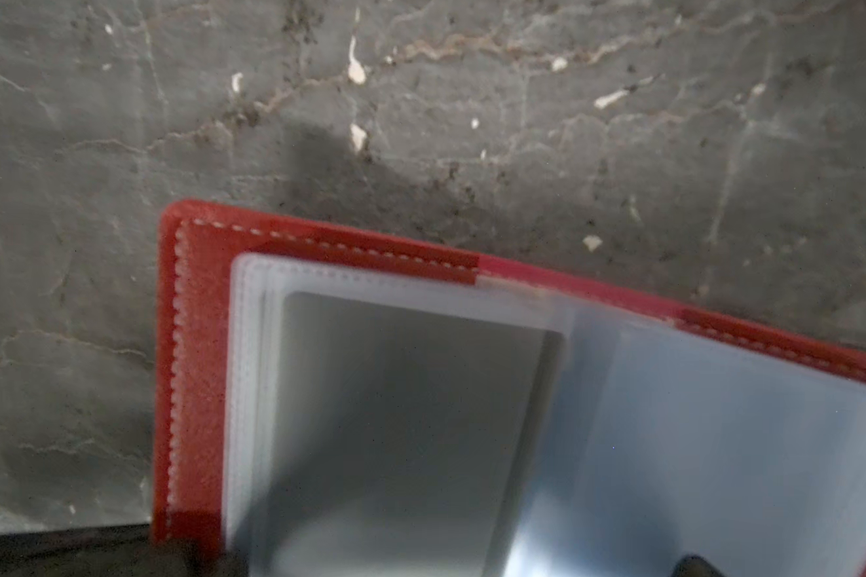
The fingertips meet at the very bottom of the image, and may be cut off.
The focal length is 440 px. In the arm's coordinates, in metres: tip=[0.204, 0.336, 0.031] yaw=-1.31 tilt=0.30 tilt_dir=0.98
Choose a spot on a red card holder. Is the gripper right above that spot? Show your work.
Red card holder: at (194, 367)
Spot straight below the gripper: (462, 562)
Offset right in the image ≈ -0.048 m
Offset up in the image ≈ 0.045 m
Image right, in the arm's axes = (cos(yaw), sin(yaw)) = (cos(-1.31), sin(-1.31)) = (0.258, -0.966)
Image up, in the arm's axes = (-sin(yaw), cos(yaw)) = (0.966, 0.258)
Move = offset right · image right + offset up · image up = -0.048 · (0.258, -0.966) + 0.045 · (0.966, 0.258) = (0.031, 0.058) m
Goal = tip + move = (0.204, 0.336) + (0.031, 0.058) = (0.235, 0.394) m
Distance to move = √(0.031² + 0.058²) = 0.066 m
Lined up (within 0.02 m)? 0.066 ≥ 0.02, so no
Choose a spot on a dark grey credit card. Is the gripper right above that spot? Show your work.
Dark grey credit card: at (405, 462)
Spot straight below the gripper: (462, 562)
Offset right in the image ≈ -0.011 m
Offset up in the image ≈ 0.026 m
Image right, in the arm's axes = (cos(yaw), sin(yaw)) = (cos(-1.31), sin(-1.31)) = (0.258, -0.966)
Image up, in the arm's axes = (-sin(yaw), cos(yaw)) = (0.966, 0.258)
Move = offset right · image right + offset up · image up = -0.011 · (0.258, -0.966) + 0.026 · (0.966, 0.258) = (0.022, 0.017) m
Goal = tip + move = (0.204, 0.336) + (0.022, 0.017) = (0.226, 0.353) m
Distance to move = √(0.022² + 0.017²) = 0.028 m
Lined up (within 0.02 m)? 0.028 ≥ 0.02, so no
